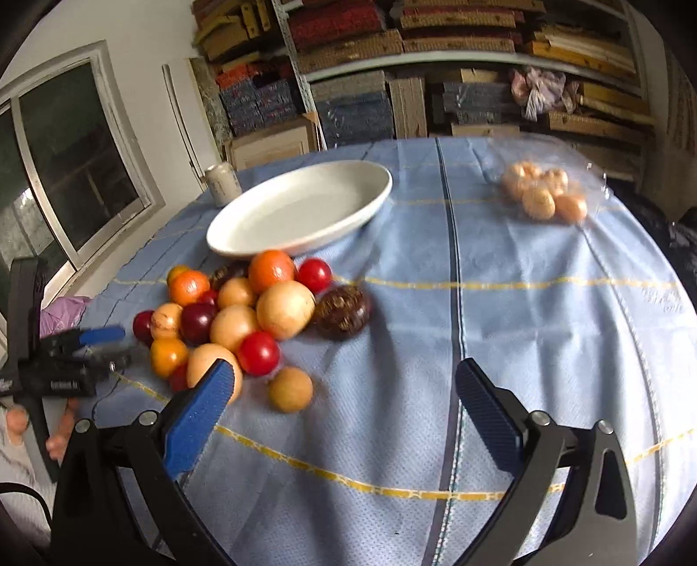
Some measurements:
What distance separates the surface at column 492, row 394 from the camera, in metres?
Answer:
0.077 metres
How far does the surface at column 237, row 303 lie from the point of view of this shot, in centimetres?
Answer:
22.6 centimetres
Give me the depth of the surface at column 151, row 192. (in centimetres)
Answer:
116.5 centimetres
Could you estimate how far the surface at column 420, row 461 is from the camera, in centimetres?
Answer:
11.9 centimetres
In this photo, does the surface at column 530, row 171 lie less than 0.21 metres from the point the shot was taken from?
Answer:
no
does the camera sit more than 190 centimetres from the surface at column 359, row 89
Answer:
no
